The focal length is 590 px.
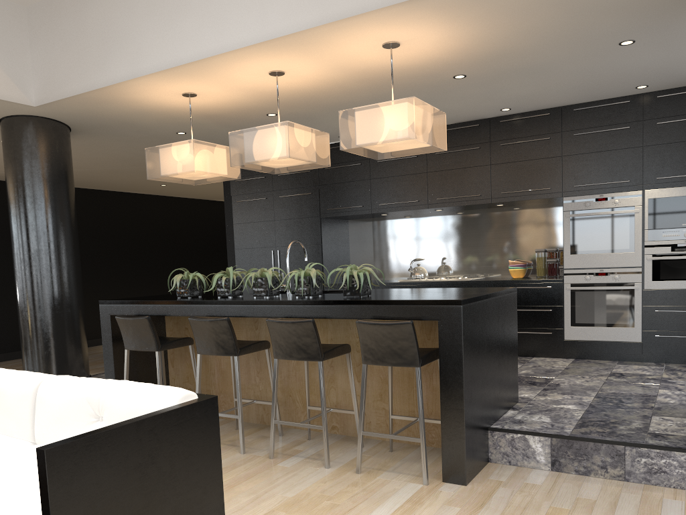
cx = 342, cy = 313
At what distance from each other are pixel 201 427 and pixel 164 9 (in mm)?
3220

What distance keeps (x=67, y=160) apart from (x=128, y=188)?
495cm

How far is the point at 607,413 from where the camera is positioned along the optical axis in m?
3.96

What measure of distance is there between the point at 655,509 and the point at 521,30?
9.70 feet

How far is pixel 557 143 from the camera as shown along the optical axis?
586 cm

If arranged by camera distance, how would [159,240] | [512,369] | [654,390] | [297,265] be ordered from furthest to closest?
1. [159,240]
2. [297,265]
3. [654,390]
4. [512,369]

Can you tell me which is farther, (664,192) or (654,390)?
(664,192)

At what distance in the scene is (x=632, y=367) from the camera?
5.46 metres

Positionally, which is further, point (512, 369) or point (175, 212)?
point (175, 212)

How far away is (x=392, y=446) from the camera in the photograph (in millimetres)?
4156

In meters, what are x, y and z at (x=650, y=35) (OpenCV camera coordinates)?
(2.07, -1.88, 3.99)

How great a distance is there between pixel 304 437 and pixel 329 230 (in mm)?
3666

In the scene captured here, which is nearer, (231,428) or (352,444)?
(352,444)

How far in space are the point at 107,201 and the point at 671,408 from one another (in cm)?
956

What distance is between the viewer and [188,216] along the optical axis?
12258 millimetres

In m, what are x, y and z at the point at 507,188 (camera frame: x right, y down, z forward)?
(1.71, -1.31, 6.15)

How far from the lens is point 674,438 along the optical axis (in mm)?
3378

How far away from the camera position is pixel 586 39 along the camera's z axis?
4013 mm

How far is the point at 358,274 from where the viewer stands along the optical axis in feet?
12.8

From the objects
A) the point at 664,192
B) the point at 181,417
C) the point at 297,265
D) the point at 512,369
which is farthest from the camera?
the point at 297,265

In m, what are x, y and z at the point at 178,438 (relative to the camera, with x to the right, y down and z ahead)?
(-0.67, 0.50, 2.40)

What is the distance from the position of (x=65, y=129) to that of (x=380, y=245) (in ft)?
12.7

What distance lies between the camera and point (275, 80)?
4637 mm
